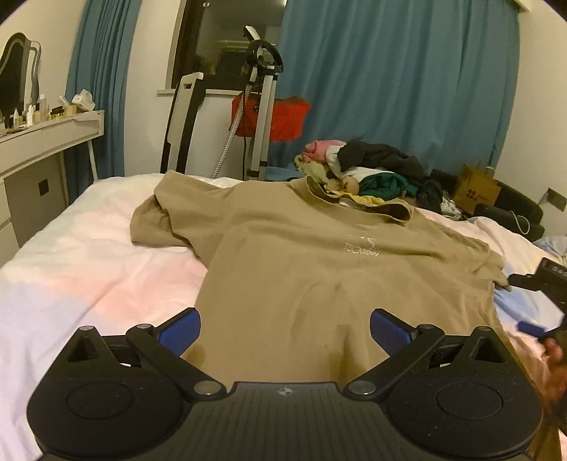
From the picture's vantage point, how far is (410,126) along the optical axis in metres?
1.362

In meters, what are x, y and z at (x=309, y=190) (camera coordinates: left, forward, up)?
(-0.046, 0.504, 0.109)

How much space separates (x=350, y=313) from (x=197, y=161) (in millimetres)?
1551

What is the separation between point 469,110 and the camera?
1308mm

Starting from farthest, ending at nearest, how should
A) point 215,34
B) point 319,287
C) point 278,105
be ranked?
1. point 215,34
2. point 278,105
3. point 319,287

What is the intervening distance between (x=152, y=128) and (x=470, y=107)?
2.143m

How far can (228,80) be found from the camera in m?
1.374

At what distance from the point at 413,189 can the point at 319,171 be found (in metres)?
0.475

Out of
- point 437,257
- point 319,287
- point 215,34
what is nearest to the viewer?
point 319,287

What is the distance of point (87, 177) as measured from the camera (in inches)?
54.38

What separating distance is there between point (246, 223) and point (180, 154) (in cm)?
81.2

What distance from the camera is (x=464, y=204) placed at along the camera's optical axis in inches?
55.32

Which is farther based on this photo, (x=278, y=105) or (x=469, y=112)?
(x=469, y=112)

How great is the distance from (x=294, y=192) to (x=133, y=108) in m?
1.533

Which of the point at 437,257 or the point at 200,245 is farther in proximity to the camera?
the point at 437,257

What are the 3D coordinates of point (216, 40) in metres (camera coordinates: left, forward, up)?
(0.446, 1.279, 1.323)

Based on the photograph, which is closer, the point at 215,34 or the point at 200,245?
the point at 200,245

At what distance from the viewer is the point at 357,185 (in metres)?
1.146

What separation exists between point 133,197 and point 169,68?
1.376 metres

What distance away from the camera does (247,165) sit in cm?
107.3

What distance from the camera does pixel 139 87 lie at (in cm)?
127.3

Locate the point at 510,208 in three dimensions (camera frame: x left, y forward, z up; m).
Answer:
(-1.428, 1.216, 0.241)

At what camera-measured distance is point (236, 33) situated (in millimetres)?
1257
